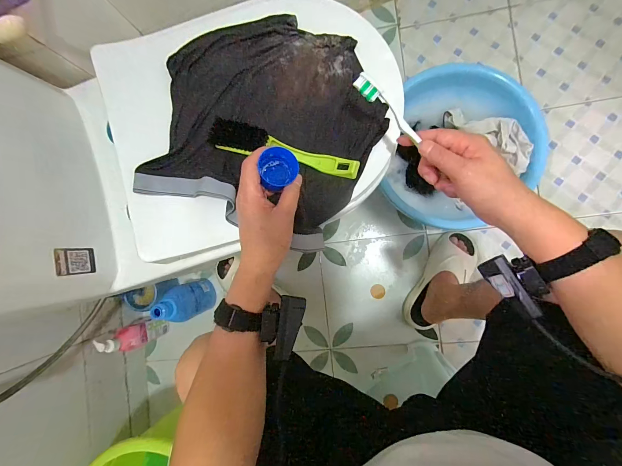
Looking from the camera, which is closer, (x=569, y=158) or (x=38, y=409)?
(x=38, y=409)

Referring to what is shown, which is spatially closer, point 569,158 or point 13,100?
point 13,100

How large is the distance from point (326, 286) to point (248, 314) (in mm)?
524

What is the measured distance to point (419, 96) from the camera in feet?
2.345

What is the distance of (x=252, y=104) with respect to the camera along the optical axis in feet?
1.333

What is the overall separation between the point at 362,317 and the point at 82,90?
0.787 meters

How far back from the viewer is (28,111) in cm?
45.2

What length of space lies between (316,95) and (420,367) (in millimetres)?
631

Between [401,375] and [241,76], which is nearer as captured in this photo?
[241,76]

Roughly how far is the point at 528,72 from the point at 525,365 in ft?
2.502

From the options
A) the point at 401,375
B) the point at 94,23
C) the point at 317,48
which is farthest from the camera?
the point at 401,375

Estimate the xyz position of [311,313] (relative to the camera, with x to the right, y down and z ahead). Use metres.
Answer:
(0.001, 0.231, 0.819)

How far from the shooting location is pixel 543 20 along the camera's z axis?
2.521 ft

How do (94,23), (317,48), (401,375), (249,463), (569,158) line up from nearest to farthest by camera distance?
(249,463)
(317,48)
(94,23)
(401,375)
(569,158)

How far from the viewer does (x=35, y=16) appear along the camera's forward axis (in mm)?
407

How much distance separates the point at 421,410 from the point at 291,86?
54.4cm

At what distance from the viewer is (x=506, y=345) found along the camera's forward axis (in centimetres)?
43.8

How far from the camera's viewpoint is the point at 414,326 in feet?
2.552

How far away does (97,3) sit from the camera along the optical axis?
1.774 feet

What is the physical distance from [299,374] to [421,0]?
3.247 ft

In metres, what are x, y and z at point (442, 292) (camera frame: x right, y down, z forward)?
(0.315, 0.143, 0.695)

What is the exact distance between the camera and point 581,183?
0.754 m

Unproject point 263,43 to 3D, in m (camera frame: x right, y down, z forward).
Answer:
(-0.068, -0.269, 0.407)
